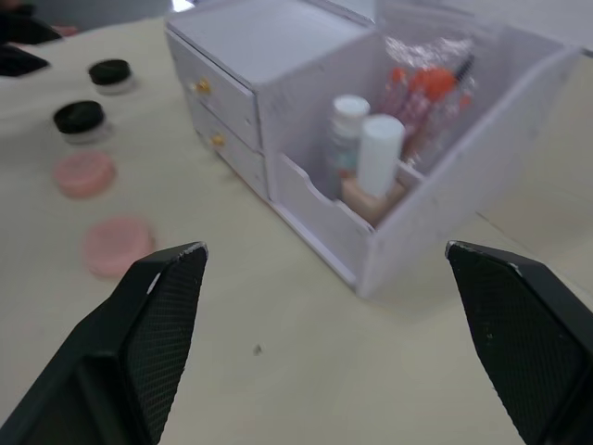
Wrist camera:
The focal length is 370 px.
### Give your best guess for how wide the white cap near <384, 132> is. Reply in plain English.
Just about 2.4 centimetres.

### Between the round pink makeup sponge near <118, 241> and the white cap near <384, 132>, which is at greater depth? Reply in plain English.
Probably the round pink makeup sponge.

### how far is the white cap near <384, 132> from the round pink makeup sponge near <118, 241> in real life
Reply in plain English.
Best guess: 22.7 centimetres.

